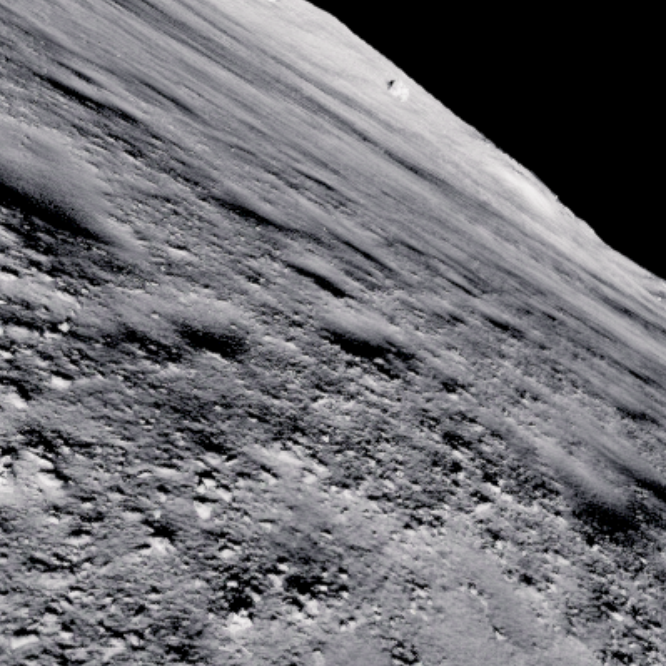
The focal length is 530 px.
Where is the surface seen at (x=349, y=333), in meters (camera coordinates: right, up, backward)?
(0.14, 0.00, -4.14)

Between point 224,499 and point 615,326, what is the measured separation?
18311mm

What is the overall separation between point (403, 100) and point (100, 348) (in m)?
85.0

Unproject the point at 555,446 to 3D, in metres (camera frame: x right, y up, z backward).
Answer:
(1.92, -0.97, -4.50)

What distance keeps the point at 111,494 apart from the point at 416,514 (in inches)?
56.7

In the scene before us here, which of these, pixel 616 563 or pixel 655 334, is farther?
pixel 655 334

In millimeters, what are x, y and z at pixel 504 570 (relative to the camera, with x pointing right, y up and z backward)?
(856, -1171, -2598)

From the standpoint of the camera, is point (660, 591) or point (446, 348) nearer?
point (660, 591)

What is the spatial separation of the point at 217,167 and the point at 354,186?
18.1 ft

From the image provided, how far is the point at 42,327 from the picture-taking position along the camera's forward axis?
2.31 meters

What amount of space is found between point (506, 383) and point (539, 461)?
137 cm

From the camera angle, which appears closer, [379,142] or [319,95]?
[379,142]

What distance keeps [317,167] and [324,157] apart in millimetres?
2113

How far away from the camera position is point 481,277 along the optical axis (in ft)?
33.7

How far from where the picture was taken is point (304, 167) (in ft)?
32.0

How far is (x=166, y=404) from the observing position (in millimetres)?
2310

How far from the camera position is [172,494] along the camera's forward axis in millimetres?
1923

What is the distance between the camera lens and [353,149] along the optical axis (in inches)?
752

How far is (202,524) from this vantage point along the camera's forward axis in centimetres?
188

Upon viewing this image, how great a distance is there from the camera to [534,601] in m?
2.51

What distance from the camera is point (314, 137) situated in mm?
15182

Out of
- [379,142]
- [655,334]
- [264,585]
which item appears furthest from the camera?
[379,142]

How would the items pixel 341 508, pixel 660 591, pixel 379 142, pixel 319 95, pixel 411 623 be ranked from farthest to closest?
pixel 319 95 → pixel 379 142 → pixel 660 591 → pixel 341 508 → pixel 411 623
